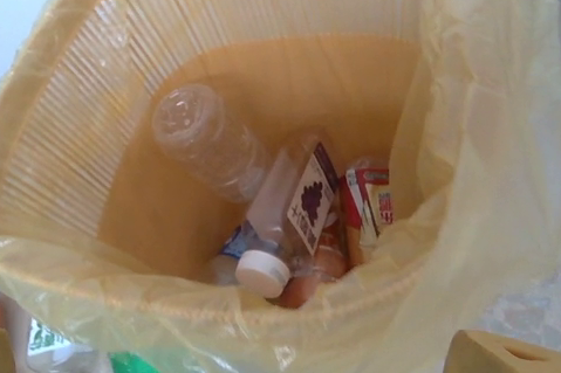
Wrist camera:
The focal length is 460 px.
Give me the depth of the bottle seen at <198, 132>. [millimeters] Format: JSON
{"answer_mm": 356}
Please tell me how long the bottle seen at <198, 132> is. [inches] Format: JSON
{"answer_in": 4.4}
